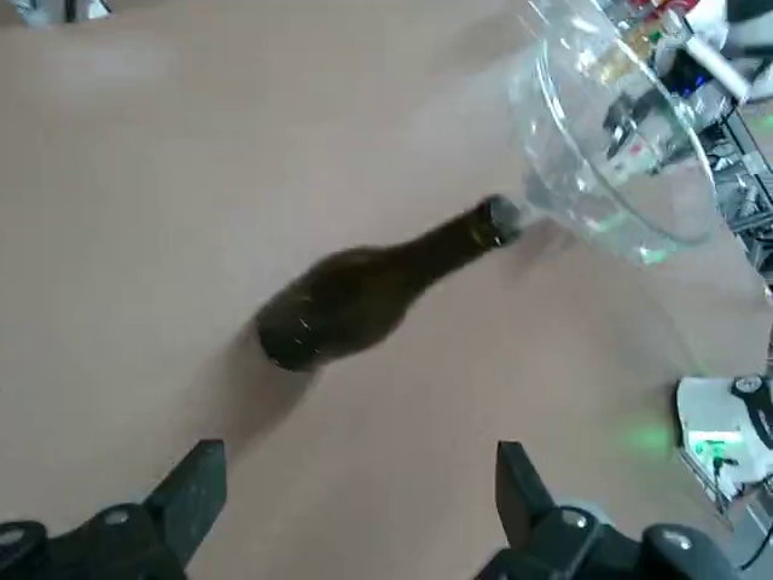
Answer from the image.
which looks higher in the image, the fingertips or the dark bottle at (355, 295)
the dark bottle at (355, 295)
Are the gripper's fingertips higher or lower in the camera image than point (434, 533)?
higher
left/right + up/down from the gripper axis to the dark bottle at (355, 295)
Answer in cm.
left 1.8, then up 2.8
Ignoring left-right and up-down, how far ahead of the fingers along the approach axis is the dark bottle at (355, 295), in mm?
185
